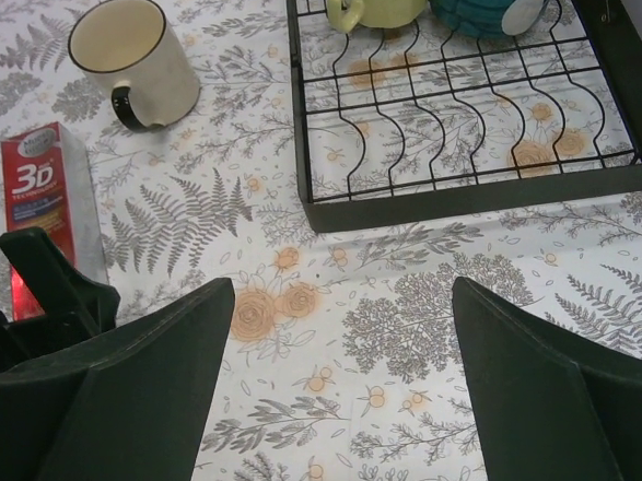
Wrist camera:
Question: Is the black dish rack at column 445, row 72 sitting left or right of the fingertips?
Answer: right

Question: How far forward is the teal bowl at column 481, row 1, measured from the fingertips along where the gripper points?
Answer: approx. 0.321 metres

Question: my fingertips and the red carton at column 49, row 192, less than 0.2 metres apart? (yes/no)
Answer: no

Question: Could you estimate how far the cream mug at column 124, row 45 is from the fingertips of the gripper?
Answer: approx. 0.380 metres

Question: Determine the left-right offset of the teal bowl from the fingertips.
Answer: right: 0.122 metres

